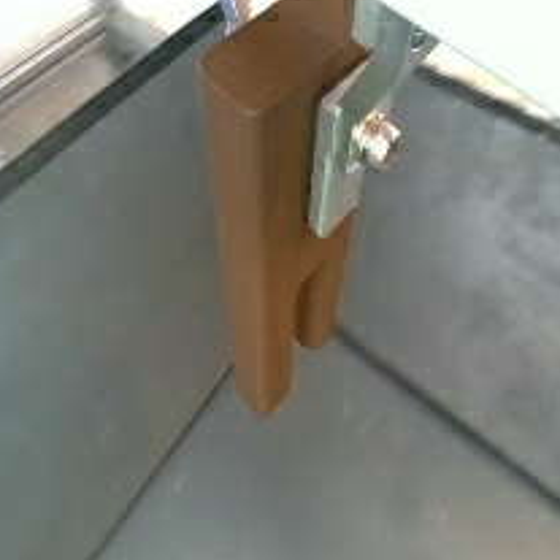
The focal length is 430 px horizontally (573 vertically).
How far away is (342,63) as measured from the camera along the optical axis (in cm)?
12.6

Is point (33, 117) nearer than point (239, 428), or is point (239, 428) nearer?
point (239, 428)

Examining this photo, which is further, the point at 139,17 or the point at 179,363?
the point at 139,17

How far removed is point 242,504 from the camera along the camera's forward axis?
1.210 ft

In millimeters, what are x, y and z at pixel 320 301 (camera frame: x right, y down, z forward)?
(21, 8, 216)

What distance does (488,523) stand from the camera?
0.361m

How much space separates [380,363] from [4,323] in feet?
1.080

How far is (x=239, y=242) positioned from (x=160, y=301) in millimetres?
246

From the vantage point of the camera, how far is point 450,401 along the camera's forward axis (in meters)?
0.395

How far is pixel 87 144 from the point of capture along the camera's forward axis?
1.132ft

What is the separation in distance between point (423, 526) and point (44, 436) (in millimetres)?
311

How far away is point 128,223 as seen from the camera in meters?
0.362

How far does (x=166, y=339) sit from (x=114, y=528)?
125 millimetres

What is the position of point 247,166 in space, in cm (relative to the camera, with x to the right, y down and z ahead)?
(-1.0, -2.6, 13.0)

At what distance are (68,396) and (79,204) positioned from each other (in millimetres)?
116

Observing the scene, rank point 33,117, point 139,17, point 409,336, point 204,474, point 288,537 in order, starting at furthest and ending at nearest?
1. point 139,17
2. point 33,117
3. point 409,336
4. point 204,474
5. point 288,537

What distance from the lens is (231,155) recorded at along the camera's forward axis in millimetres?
132

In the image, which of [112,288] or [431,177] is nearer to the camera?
[112,288]

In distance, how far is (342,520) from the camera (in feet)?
1.192

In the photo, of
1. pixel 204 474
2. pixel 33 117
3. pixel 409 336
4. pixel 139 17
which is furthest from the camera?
pixel 139 17

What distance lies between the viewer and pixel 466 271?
389 mm

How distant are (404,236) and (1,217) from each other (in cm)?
34.4

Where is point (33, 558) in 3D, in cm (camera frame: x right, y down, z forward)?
(-18.6, 15.8, 31.8)
